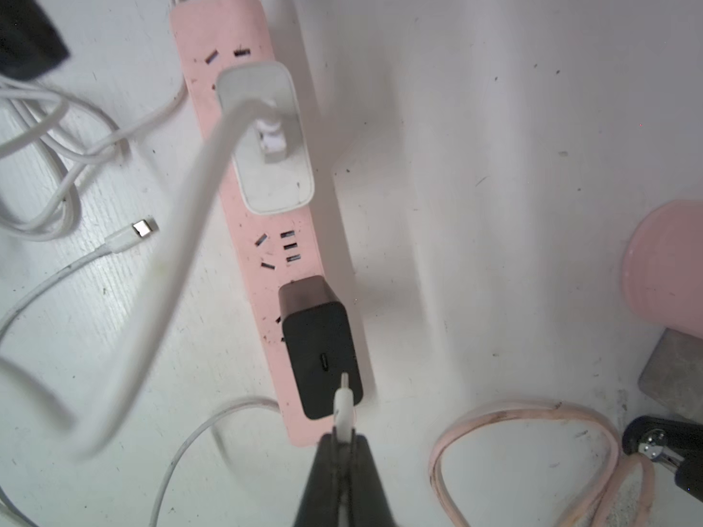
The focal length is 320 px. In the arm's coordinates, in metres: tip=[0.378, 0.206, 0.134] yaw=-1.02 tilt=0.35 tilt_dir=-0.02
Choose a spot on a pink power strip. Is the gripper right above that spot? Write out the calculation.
Pink power strip: at (220, 27)
Spot straight below the gripper: (322, 377)
Gap right in the picture ≈ -0.043 m
Gap up in the picture ≈ 0.145 m
Picture right, in the arm's axes = (cos(yaw), sin(yaw)) = (cos(-1.02), sin(-1.02)) = (0.523, -0.852)
Picture up, in the arm's axes = (-sin(yaw), cos(yaw)) = (0.852, 0.523)
Move = gap right × picture right + gap up × picture up = -0.043 × (0.523, -0.852) + 0.145 × (0.852, 0.523) = (0.101, 0.112) m
Target = tip + move = (0.378, 0.206) + (0.101, 0.112) = (0.479, 0.318) m
Length of the move = √(0.101² + 0.112²) = 0.151 m
Lined up (within 0.02 m)? 0.151 ≥ 0.02, so no
